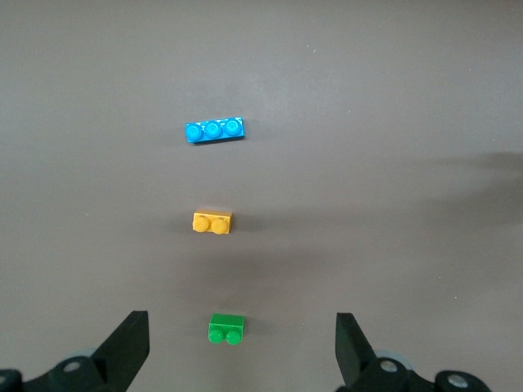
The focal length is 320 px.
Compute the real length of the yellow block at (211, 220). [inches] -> Looks like 2.5 inches.
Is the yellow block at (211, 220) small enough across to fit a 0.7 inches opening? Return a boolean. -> false
